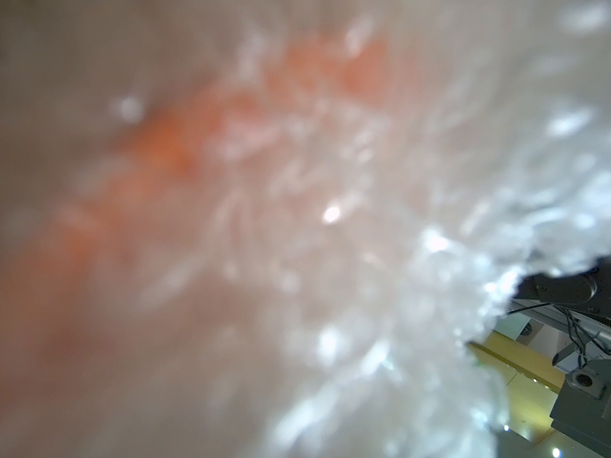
[request] Need depth of the spot at (285,391) from the camera. Use centimetres. Just the number.
[reply] 4
[request] Compute the depth of the spot at (264,430) in camera coordinates. Use centimetres. Just the number.
[reply] 4
[request] Checking: how far is the spot at (280,439) from my camera right now in centimetres? Just the number.
[reply] 4
[request] How far does the spot at (273,425) lie from the point of view of this shot in centimetres? Just the number.
[reply] 4
[request] How far off is the spot at (317,449) from whoever took this picture in centimetres? Just the number.
[reply] 5
[request] Work out how far the spot at (261,418) is from the camera's viewpoint. Use centimetres. Just the number.
[reply] 4
